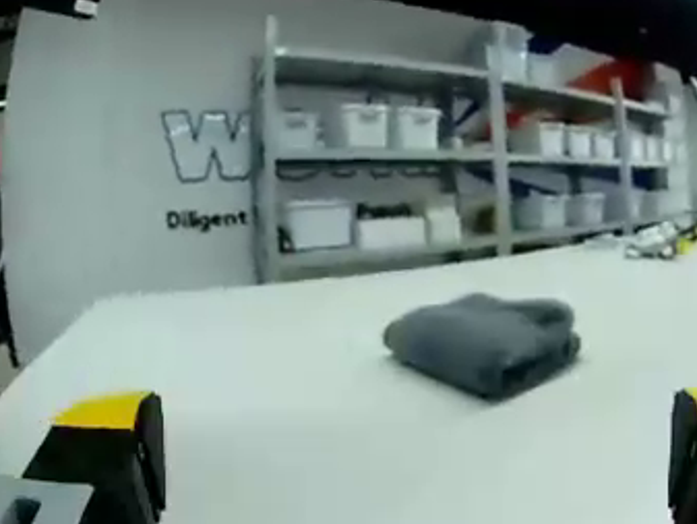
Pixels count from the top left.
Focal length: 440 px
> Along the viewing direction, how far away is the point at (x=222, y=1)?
~263 cm.
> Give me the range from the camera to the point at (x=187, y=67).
~260 cm.
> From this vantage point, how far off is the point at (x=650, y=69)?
~407 cm.
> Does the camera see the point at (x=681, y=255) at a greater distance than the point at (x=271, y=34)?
No.
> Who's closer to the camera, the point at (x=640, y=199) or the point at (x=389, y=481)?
The point at (x=389, y=481).
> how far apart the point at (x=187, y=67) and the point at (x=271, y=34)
~82 cm.
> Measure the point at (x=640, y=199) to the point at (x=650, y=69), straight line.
~198 cm.
